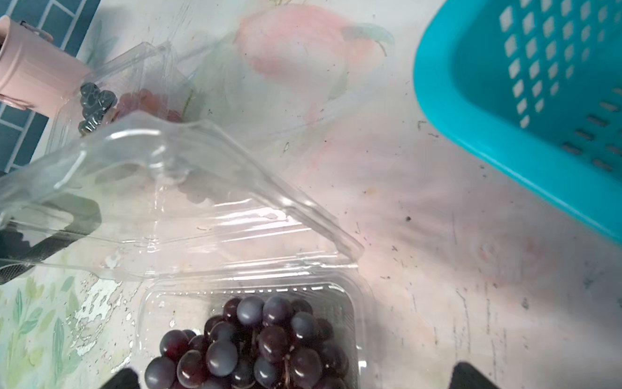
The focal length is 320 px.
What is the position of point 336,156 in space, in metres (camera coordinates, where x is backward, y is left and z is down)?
(-0.253, -0.019, -0.028)

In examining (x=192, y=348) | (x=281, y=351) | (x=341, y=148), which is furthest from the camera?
(x=341, y=148)

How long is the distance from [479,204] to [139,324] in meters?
0.305

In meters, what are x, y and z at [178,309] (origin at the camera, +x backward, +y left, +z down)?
(-0.279, 0.122, 0.098)

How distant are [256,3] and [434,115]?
300 mm

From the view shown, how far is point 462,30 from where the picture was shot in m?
0.122

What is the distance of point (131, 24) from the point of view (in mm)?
460

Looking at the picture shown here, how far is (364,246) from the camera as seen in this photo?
0.225 metres

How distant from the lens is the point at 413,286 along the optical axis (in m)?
0.206

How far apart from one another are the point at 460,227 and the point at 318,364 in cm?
11.5

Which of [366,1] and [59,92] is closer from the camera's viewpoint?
[366,1]

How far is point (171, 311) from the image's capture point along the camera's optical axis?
0.923ft

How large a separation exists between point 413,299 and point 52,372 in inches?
15.69

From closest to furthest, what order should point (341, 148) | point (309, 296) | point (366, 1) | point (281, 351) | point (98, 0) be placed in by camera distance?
point (281, 351) → point (309, 296) → point (341, 148) → point (366, 1) → point (98, 0)

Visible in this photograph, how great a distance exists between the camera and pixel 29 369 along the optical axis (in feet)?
1.152

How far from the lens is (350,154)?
24.8 centimetres

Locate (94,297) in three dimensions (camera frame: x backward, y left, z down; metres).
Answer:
(-0.333, 0.242, 0.107)

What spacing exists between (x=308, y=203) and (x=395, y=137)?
7.8 centimetres

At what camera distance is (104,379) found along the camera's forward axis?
0.294 meters

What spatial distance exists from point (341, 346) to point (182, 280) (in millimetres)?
158

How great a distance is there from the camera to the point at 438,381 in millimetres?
187

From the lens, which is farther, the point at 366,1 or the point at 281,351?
the point at 366,1

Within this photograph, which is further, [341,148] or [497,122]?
[341,148]
